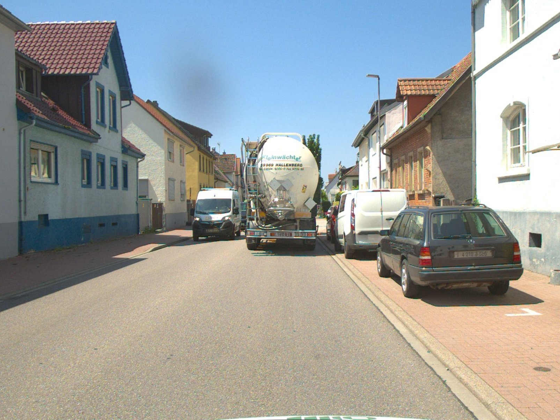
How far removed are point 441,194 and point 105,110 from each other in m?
15.7

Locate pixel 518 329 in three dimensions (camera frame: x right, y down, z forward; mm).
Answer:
(2898, 1376, 6758)

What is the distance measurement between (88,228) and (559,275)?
19333mm

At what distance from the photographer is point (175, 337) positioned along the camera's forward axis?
22.0ft

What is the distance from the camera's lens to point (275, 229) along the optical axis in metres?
18.0

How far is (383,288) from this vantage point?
10510 millimetres

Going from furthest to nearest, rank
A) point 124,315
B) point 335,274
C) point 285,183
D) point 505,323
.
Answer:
point 285,183 > point 335,274 > point 124,315 > point 505,323

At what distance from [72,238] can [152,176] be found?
57.9 feet

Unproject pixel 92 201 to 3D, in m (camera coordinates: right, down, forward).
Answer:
(-8.11, -0.36, 24.84)

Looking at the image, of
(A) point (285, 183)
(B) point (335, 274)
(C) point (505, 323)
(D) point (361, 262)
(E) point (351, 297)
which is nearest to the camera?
(C) point (505, 323)

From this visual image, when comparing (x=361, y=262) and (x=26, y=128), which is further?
(x=26, y=128)

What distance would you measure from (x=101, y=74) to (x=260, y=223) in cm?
1257

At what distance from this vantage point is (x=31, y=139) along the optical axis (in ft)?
62.6

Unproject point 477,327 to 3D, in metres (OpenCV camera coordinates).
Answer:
(2.48, 1.40, 7.01)

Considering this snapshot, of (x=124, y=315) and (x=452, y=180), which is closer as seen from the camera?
(x=124, y=315)

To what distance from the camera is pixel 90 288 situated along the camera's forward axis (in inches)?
446

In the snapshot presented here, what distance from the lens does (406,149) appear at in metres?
26.5

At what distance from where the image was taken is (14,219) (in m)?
17.8

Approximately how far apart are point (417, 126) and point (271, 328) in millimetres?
16576

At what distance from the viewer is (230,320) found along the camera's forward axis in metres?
7.87

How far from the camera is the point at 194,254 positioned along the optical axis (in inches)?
768

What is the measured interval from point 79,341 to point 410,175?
68.8 ft

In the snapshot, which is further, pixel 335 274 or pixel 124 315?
pixel 335 274
